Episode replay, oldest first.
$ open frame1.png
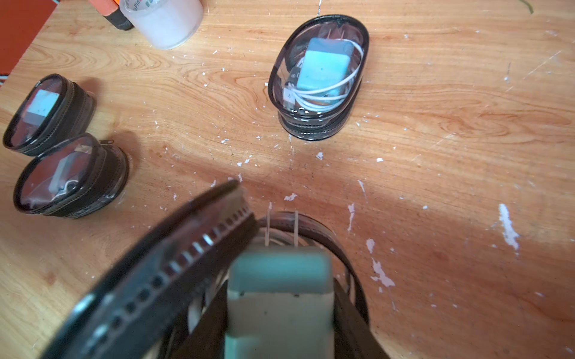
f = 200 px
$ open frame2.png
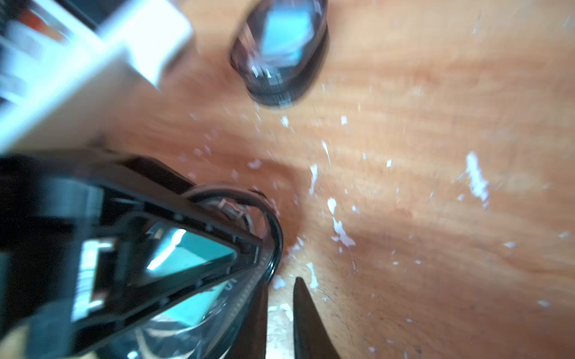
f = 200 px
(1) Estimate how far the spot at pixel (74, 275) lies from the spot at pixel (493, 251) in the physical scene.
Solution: Roughly 7.8 inches
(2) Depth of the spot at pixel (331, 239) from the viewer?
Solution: Roughly 5.6 inches
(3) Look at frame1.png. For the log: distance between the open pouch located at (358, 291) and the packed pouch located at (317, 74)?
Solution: Roughly 6.4 inches
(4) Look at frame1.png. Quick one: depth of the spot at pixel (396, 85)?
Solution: Roughly 7.4 inches
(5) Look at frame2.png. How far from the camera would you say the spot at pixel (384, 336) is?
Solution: Roughly 4.6 inches
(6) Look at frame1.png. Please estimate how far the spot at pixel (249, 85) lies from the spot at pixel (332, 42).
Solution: Roughly 3.9 inches
